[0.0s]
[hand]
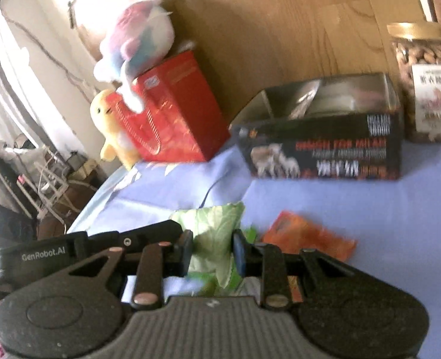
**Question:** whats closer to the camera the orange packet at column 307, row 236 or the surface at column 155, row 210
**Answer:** the orange packet at column 307, row 236

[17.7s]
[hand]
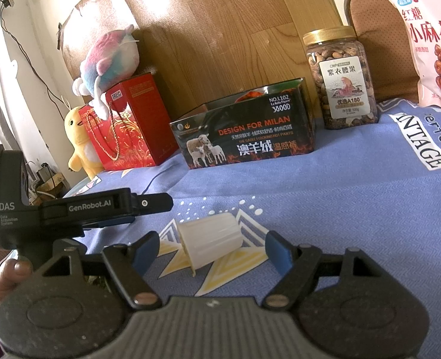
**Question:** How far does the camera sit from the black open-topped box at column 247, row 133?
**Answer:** 29.1 cm

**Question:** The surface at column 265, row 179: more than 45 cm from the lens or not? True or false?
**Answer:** false

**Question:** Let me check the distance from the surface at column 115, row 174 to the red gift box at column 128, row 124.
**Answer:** 12.9 cm

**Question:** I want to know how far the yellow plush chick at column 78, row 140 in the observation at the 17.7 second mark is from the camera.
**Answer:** 52.5 cm

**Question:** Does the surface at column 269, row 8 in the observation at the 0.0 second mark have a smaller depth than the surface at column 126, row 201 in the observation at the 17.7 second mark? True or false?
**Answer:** false

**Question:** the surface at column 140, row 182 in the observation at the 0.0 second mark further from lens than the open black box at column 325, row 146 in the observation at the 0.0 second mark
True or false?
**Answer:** true

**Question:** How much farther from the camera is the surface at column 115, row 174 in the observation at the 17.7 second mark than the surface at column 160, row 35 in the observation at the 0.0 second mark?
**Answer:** 17.9 cm

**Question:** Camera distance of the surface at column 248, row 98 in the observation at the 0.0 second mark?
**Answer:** 42.5 cm

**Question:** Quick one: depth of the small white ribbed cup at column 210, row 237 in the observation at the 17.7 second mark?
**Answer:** 13.8 cm

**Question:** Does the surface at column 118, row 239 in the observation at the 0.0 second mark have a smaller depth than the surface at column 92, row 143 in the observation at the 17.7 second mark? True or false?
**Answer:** true

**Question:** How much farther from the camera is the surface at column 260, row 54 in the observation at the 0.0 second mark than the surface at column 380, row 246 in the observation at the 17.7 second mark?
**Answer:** 23.0 cm

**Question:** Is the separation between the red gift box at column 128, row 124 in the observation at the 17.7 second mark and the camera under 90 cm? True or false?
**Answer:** true

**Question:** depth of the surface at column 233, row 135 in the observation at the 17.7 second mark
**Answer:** 30.0 cm

